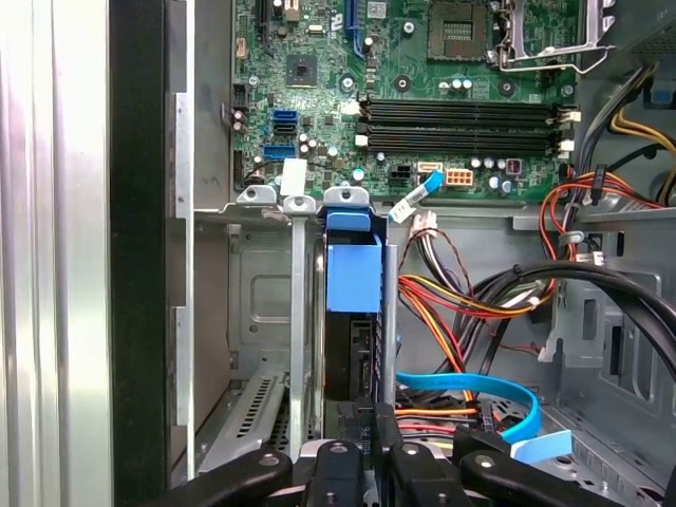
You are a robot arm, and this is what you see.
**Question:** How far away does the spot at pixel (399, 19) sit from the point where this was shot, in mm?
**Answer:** about 301 millimetres

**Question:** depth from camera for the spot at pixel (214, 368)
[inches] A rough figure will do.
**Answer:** about 11 inches

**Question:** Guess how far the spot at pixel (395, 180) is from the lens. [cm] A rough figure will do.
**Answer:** about 30 centimetres

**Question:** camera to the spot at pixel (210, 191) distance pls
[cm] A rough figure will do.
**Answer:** about 26 centimetres

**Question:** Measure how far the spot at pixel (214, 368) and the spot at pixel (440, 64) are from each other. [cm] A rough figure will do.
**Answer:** about 26 centimetres

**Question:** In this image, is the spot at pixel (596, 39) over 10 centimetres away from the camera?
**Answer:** yes

